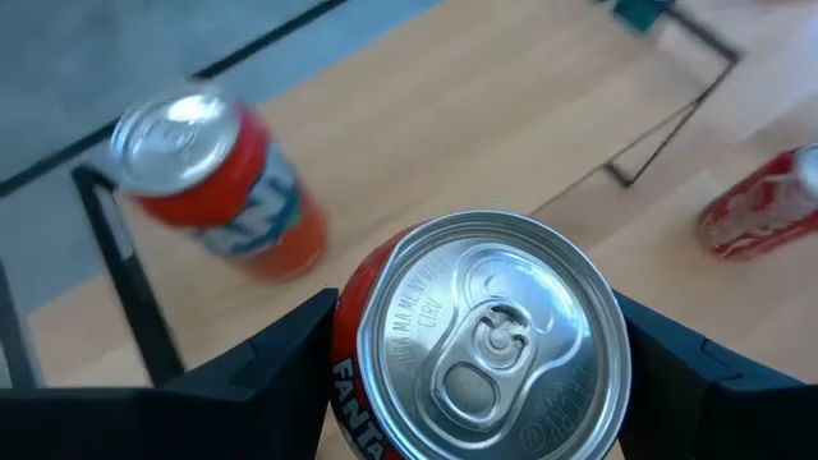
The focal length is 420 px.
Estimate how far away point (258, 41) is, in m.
1.682
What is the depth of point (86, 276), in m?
1.387
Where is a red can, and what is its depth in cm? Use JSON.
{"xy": [762, 215], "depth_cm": 32.8}
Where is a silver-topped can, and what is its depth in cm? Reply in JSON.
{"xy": [481, 353], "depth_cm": 7.9}
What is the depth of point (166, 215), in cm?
16.6
